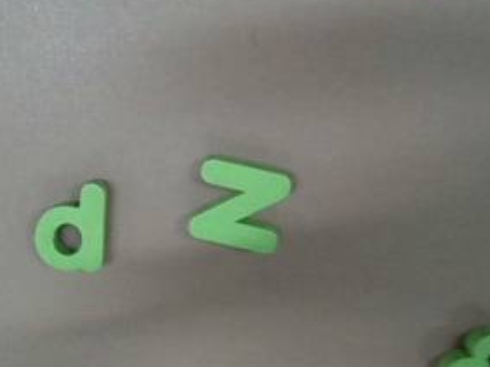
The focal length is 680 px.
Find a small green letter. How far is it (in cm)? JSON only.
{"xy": [87, 214], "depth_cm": 23.7}
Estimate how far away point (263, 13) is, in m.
0.23
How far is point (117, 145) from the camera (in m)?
0.24
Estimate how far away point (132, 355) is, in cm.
25.4
